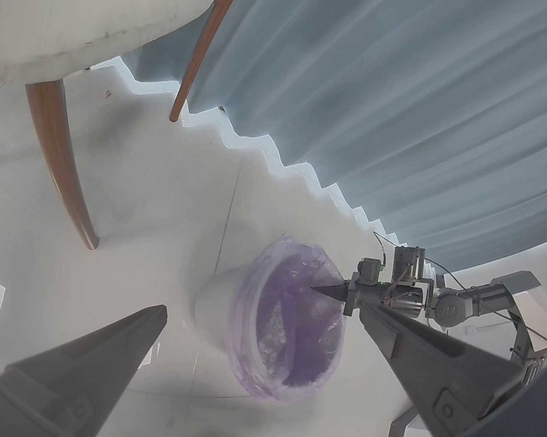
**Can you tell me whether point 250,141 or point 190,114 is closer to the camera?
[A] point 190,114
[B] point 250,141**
A

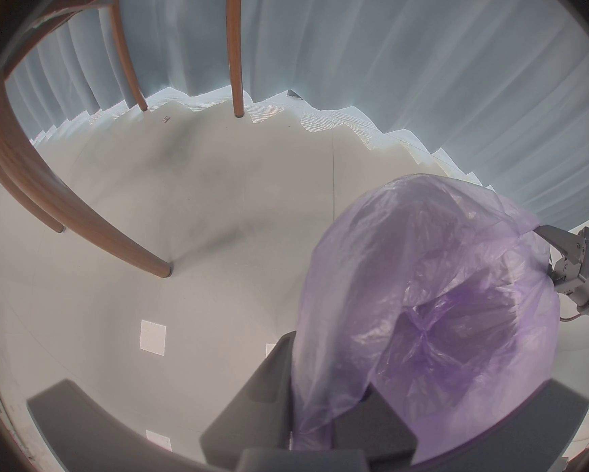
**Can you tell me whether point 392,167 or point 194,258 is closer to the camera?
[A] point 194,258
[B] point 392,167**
A

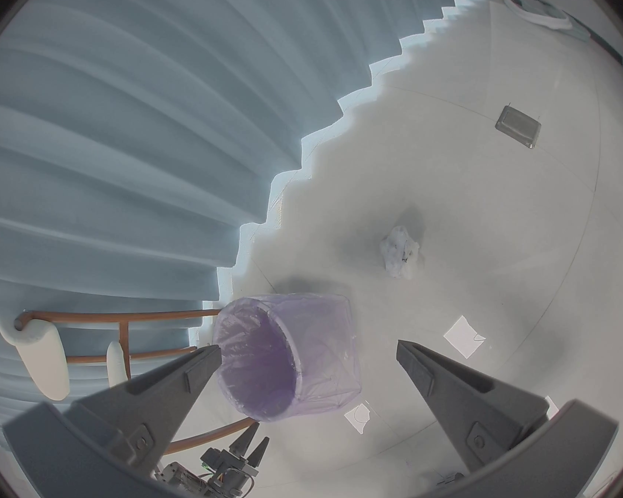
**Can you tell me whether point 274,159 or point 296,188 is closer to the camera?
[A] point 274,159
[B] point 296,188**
A

